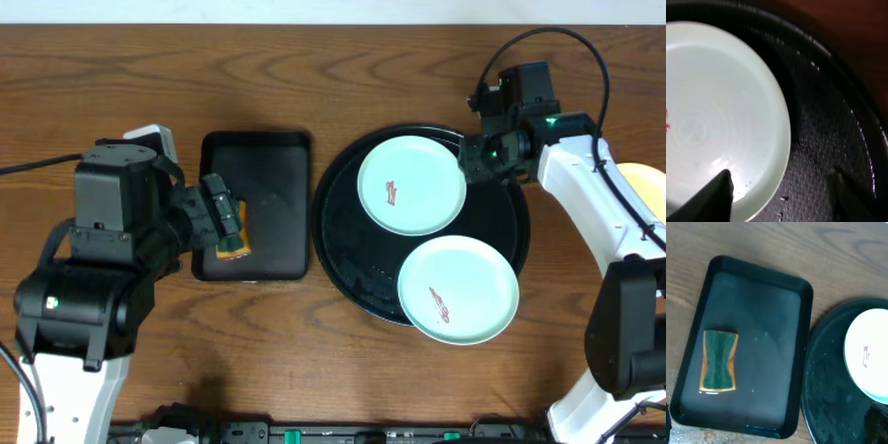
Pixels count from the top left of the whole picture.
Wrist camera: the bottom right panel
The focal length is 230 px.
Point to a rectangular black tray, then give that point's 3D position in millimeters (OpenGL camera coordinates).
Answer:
(752,313), at (-44, 35, -407)

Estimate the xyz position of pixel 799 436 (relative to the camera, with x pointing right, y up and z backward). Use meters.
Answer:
(0.037, -0.174, -0.377)

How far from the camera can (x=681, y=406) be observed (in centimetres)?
33.6

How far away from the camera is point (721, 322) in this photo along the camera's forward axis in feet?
1.267

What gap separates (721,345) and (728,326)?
2.03 inches

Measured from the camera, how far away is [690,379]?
34.8 cm

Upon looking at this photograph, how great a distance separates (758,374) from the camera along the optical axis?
383 millimetres

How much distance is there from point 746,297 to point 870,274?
11.55 inches

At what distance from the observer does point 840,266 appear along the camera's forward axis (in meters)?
0.494

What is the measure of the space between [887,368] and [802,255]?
289 millimetres

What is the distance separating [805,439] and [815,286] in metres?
0.289

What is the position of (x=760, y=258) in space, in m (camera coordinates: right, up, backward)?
(-0.032, 0.146, -0.442)

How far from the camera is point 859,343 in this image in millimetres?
453

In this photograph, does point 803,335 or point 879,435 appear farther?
point 803,335

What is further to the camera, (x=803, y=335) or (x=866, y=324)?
(x=866, y=324)

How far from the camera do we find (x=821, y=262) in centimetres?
48.1

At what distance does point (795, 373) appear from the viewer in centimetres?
39.8

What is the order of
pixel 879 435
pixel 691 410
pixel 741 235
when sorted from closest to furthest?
pixel 879 435
pixel 691 410
pixel 741 235
